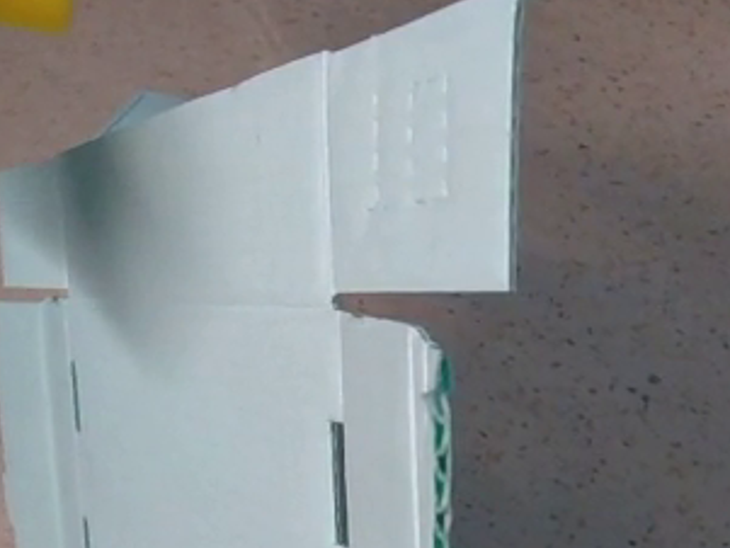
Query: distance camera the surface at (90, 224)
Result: 231 mm.
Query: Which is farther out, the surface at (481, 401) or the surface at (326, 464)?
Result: The surface at (481, 401).
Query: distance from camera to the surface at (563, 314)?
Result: 379 mm.
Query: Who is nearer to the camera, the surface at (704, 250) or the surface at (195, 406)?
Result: The surface at (195, 406).
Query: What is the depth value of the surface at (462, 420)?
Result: 362 mm.
